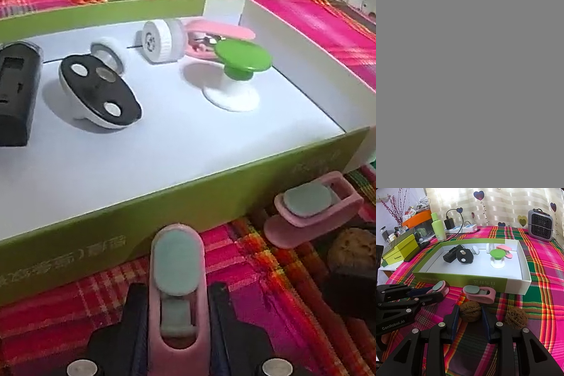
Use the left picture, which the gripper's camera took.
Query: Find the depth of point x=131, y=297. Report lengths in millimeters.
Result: 108
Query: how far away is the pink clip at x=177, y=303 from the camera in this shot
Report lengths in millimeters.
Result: 109
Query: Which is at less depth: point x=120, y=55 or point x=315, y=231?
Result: point x=315, y=231
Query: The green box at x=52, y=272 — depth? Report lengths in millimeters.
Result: 118
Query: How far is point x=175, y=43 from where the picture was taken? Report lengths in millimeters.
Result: 220
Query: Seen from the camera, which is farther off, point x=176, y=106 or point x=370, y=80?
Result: point x=370, y=80
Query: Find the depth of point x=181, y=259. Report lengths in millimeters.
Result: 118
